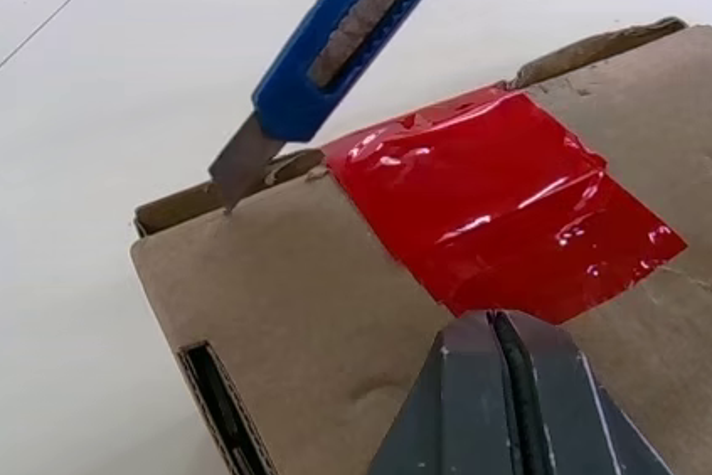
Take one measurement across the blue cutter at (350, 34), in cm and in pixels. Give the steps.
True size ≈ 1.3 cm
Opposite edges: (314, 5), (376, 55)
Apparent size = √((376 − 314)² + (55 − 5)²) = 80 px
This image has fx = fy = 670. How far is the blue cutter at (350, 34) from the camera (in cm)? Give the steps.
Distance = focal length × true size ÷ apparent size = 670 × 1.3 ÷ 80 = 10.9 cm
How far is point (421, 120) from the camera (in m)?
0.143
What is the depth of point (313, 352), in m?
0.107
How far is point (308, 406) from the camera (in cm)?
10.0
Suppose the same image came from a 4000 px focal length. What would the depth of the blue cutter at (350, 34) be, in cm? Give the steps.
Distance = focal length × true size ÷ apparent size = 4000 × 1.3 ÷ 80 = 65.0 cm
